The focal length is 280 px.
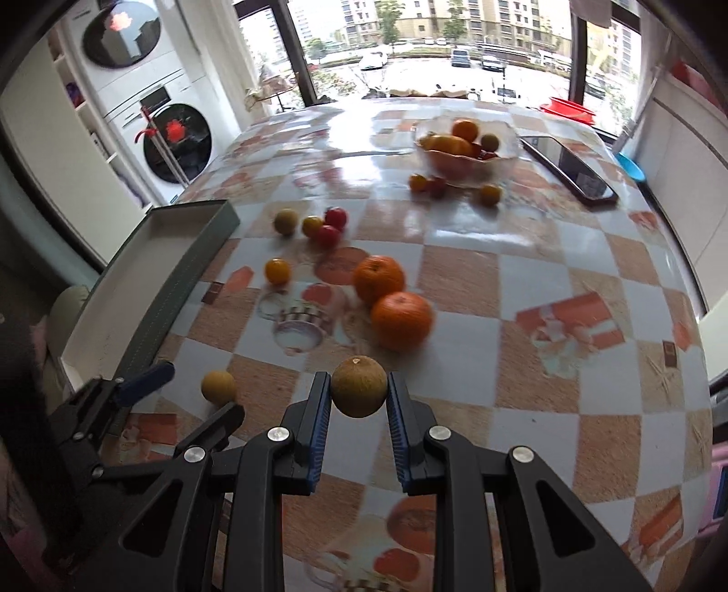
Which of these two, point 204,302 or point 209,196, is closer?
point 204,302

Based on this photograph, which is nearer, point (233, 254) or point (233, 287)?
point (233, 287)

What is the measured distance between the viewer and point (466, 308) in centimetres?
19.1

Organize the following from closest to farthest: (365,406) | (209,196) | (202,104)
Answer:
(365,406) < (209,196) < (202,104)

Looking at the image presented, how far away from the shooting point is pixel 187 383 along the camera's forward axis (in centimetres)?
20.3

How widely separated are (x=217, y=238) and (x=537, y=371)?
327mm

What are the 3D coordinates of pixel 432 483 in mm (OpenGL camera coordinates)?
(21, -47, -64)

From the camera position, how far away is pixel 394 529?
4.89 inches

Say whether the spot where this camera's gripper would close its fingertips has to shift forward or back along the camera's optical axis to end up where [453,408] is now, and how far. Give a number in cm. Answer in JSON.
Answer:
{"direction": "forward", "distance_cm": 2.8}

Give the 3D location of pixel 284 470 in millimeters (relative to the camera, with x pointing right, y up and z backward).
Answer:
(-20, -44, -66)

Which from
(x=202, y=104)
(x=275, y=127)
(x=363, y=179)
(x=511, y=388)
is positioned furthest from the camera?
(x=202, y=104)

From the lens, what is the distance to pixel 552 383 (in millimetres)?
148

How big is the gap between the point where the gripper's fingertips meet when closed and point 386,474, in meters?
0.064

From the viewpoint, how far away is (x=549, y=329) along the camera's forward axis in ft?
0.548

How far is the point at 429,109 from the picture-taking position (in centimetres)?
40.3

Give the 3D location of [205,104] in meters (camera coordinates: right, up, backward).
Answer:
(-0.921, 1.260, -1.162)

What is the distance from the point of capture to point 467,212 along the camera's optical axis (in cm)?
24.1

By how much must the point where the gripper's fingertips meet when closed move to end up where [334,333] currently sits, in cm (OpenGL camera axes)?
(-1.8, 2.0, -7.3)

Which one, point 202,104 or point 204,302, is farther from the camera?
point 202,104

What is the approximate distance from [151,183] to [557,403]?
1637 mm

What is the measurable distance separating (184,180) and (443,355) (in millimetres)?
1410

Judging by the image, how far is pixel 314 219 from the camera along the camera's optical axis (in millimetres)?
248

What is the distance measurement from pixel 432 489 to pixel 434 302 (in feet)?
0.491

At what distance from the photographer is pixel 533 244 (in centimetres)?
20.8

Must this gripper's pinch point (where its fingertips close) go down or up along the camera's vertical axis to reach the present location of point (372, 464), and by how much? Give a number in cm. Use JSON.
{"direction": "down", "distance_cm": 5.5}

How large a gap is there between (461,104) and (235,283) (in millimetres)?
510

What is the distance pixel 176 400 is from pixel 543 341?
0.960 ft
